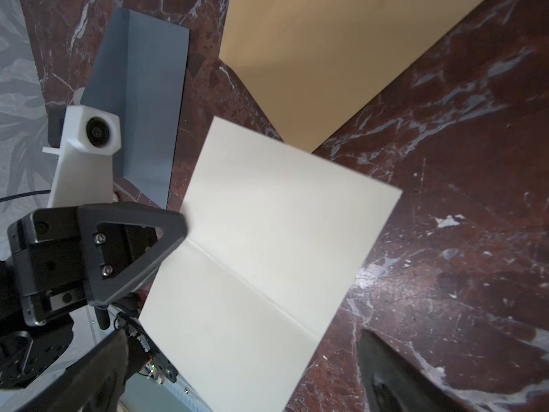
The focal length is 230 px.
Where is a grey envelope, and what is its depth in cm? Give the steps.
Position in the image: (134, 86)
Endpoints: (81, 99), (179, 113)
Size in the image = √((179 − 81)² + (113 − 99)²) = 99 px
Physical size ≈ 12.9 cm
Depth = focal length × physical size ÷ size in the image = 230 × 12.9 ÷ 99 = 30.0 cm
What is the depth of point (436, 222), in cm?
17.0
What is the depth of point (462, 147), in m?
0.15
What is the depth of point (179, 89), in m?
0.28
